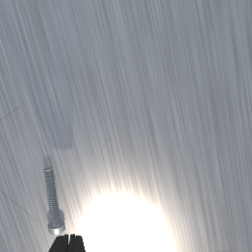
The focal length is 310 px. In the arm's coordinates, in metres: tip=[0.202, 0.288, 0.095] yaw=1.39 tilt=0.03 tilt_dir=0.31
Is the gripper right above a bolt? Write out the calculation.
Bolt: at (53, 204)
Spot straight below the gripper: (75, 198)
Offset right in the image ≈ -0.008 m
Offset up in the image ≈ 0.001 m
Image right, in the arm's axes = (cos(yaw), sin(yaw)) = (cos(1.39), sin(1.39)) = (0.180, 0.984)
Image up, in the arm's axes = (-sin(yaw), cos(yaw)) = (-0.984, 0.180)
Move = offset right × image right + offset up × image up = -0.008 × (0.180, 0.984) + 0.001 × (-0.984, 0.180) = (-0.002, -0.008) m
New position = tip + move = (0.202, 0.288) + (-0.002, -0.008) = (0.200, 0.280) m
Distance to move = √((-0.002)² + (-0.008)²) = 0.008 m
Lined up (within 0.02 m)? 0.008 < 0.02, so yes
